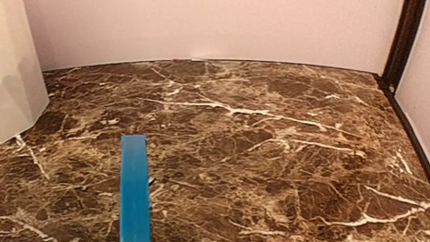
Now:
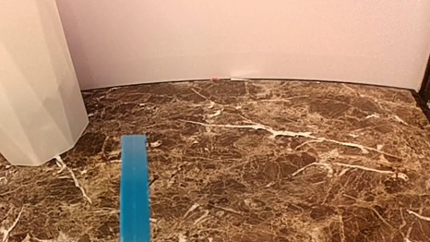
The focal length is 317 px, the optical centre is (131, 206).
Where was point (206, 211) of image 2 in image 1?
[161, 184]
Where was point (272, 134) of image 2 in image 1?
[230, 111]
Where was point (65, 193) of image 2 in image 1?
[24, 170]
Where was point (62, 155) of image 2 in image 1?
[22, 134]
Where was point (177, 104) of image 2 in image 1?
[136, 83]
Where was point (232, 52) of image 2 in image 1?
[193, 33]
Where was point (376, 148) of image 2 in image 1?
[334, 126]
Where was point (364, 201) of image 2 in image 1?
[321, 177]
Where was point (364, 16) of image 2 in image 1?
[327, 0]
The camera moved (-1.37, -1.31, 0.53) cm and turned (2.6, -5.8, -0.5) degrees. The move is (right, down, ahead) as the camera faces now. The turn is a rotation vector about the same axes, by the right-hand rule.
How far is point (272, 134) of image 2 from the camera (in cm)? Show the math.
In image 1: (230, 111)
Lens distortion: too large to triangulate
Depth ≈ 40.0 cm
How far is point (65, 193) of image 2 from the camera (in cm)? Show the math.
In image 1: (24, 170)
Lens distortion: too large to triangulate
Depth ≈ 42.8 cm
